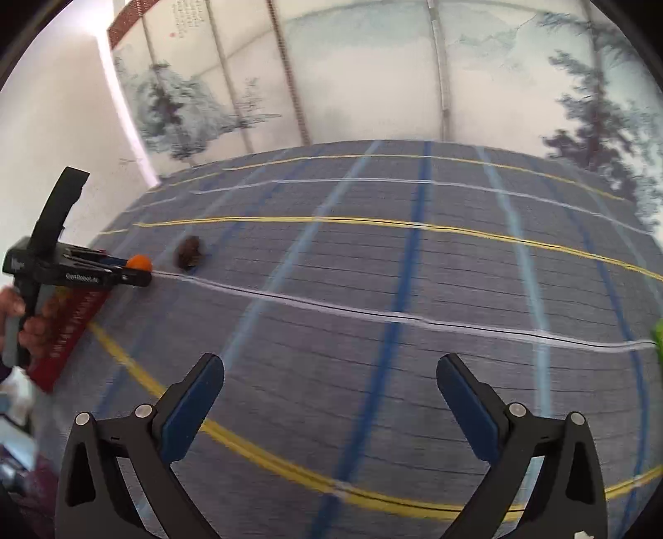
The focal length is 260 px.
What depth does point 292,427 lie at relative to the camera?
0.404 feet

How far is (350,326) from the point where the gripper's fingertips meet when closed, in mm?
39

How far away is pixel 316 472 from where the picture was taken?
103 mm

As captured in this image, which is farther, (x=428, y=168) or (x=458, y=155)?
(x=458, y=155)

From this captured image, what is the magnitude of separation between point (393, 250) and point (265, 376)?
0.142m

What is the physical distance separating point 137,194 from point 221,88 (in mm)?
1133

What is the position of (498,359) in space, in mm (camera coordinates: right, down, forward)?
(101, 47, 124)

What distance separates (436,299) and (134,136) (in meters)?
2.165

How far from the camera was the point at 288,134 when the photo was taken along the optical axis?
2.892 feet

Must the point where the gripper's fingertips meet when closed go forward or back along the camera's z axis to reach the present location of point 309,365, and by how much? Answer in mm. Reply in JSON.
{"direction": "forward", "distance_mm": 21}

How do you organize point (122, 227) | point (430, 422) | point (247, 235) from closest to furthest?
point (430, 422) < point (247, 235) < point (122, 227)

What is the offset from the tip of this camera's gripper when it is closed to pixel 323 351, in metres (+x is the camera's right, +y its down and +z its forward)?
(-0.005, 0.007, 0.027)

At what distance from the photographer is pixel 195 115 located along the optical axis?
105.5 cm

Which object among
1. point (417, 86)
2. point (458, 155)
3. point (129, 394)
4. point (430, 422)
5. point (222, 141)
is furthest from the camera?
point (222, 141)

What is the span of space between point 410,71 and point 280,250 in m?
0.719

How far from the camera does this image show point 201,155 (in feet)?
4.136

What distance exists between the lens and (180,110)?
103.8 centimetres

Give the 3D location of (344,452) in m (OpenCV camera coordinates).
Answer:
(0.007, 0.087, 0.109)

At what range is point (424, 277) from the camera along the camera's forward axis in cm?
18.3

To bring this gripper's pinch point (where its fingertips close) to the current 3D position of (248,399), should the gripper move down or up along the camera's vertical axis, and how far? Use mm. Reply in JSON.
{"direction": "down", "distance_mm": 36}

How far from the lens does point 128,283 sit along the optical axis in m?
0.203

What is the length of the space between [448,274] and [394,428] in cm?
12.0

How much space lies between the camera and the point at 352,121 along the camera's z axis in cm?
72.8

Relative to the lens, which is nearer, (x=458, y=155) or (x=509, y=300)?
(x=509, y=300)

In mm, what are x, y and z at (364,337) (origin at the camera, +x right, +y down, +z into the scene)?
(21, 35, 158)

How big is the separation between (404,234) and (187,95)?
4.920 ft

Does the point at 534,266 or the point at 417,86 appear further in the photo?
the point at 417,86
